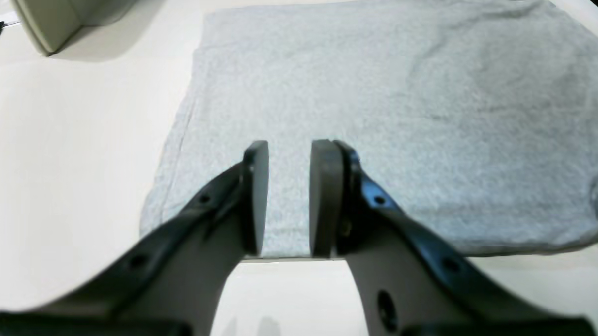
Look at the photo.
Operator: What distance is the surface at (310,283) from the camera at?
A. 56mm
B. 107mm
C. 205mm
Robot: C. 205mm
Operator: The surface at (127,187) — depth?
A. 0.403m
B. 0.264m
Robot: B. 0.264m
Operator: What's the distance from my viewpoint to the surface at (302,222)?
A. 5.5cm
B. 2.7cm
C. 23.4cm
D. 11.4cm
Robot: C. 23.4cm
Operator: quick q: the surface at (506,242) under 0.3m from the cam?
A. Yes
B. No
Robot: A. Yes
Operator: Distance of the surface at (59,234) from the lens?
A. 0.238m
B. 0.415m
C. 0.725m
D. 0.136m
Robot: A. 0.238m
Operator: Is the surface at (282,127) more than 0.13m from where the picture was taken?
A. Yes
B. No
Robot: A. Yes
